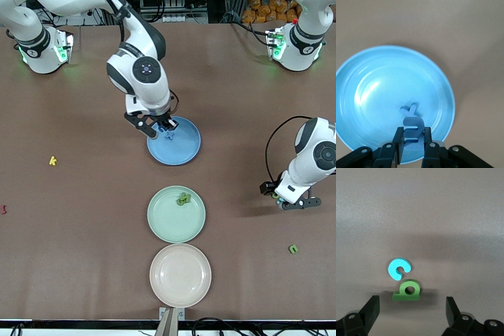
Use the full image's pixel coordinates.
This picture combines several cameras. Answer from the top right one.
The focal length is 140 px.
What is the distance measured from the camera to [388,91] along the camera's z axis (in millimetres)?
235

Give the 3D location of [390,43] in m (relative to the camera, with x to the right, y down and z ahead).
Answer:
(-0.049, -0.067, 0.224)

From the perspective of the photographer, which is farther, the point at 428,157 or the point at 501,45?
the point at 501,45

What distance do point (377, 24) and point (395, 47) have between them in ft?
0.185

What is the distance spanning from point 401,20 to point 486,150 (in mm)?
291

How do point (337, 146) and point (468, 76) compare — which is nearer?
point (468, 76)

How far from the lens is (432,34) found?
21.9cm

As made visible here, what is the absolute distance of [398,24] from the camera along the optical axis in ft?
0.710

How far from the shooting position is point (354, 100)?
0.236 meters

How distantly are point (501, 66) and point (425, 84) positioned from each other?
0.133m

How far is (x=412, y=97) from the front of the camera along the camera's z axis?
235 mm

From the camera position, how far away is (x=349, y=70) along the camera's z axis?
0.213 metres

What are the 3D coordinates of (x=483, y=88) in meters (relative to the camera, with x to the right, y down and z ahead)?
(0.113, 0.008, 0.238)

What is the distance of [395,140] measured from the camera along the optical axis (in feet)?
0.419

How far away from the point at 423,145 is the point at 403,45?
0.154m

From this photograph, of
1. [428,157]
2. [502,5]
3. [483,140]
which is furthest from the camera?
[483,140]

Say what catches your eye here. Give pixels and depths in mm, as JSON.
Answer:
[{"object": "blue letter", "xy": [412, 132], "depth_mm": 146}]

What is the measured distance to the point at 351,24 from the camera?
21.8 centimetres
